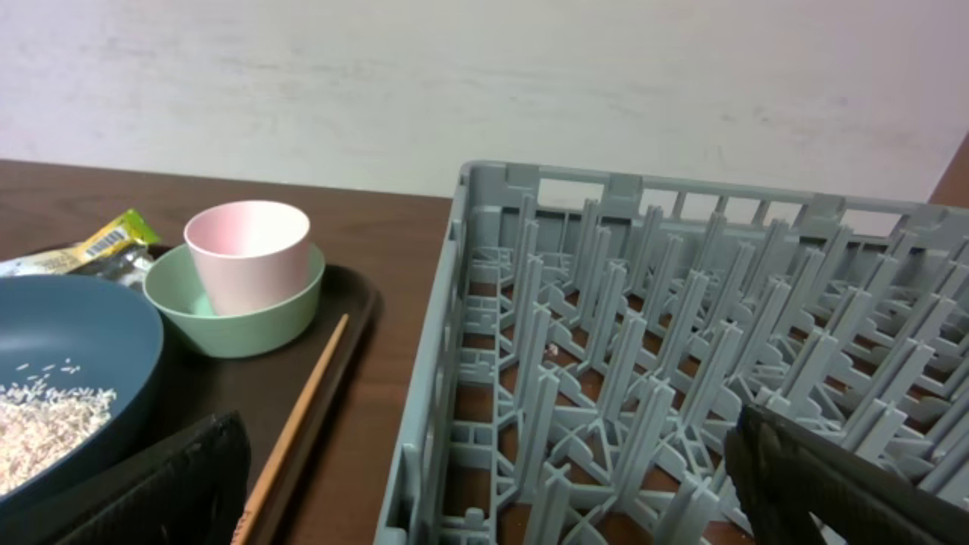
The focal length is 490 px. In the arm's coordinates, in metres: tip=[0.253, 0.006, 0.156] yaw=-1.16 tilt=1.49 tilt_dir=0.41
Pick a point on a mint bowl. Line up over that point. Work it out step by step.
Mint bowl: pixel (232, 323)
Spot straight below the gripper: below the picture
Gap right in the picture ≈ -0.152 m
Gap up in the picture ≈ 0.187 m
Picture right, in the arm's axes = (cos(yaw), sin(yaw)) = (cos(-1.16), sin(-1.16)) = (0.399, -0.917)
Picture up, in the arm's axes = (-sin(yaw), cos(yaw)) = (0.917, 0.399)
Move = gap right × picture right + gap up × picture up = -0.152 × (0.399, -0.917) + 0.187 × (0.917, 0.399) = (0.111, 0.214) m
New position = tip + move = (0.253, 0.006) + (0.111, 0.214) = (0.364, 0.220) m
Length of the move = √(0.111² + 0.214²) = 0.241 m
Lined up already (within 0.02 m)? 0.241 ≥ 0.02, so no
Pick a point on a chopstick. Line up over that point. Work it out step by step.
Chopstick: pixel (295, 417)
Spot straight below the gripper: below the picture
Gap right in the picture ≈ -0.102 m
Gap up in the picture ≈ 0.145 m
Picture right, in the arm's axes = (cos(yaw), sin(yaw)) = (cos(-1.16), sin(-1.16)) = (0.399, -0.917)
Picture up, in the arm's axes = (-sin(yaw), cos(yaw)) = (0.917, 0.399)
Move = gap right × picture right + gap up × picture up = -0.102 × (0.399, -0.917) + 0.145 × (0.917, 0.399) = (0.092, 0.151) m
New position = tip + move = (0.253, 0.006) + (0.092, 0.151) = (0.345, 0.157) m
Length of the move = √(0.092² + 0.151²) = 0.177 m
Lined up already (within 0.02 m)? 0.177 ≥ 0.02, so no
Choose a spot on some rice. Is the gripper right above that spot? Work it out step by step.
Rice: pixel (44, 424)
Spot straight below the gripper: below the picture
Gap right in the picture ≈ -0.233 m
Gap up in the picture ≈ 0.124 m
Picture right, in the arm's axes = (cos(yaw), sin(yaw)) = (cos(-1.16), sin(-1.16)) = (0.399, -0.917)
Picture up, in the arm's axes = (-sin(yaw), cos(yaw)) = (0.917, 0.399)
Move = gap right × picture right + gap up × picture up = -0.233 × (0.399, -0.917) + 0.124 × (0.917, 0.399) = (0.021, 0.263) m
New position = tip + move = (0.253, 0.006) + (0.021, 0.263) = (0.274, 0.269) m
Length of the move = √(0.021² + 0.263²) = 0.264 m
Lined up (within 0.02 m)? 0.264 ≥ 0.02, so no
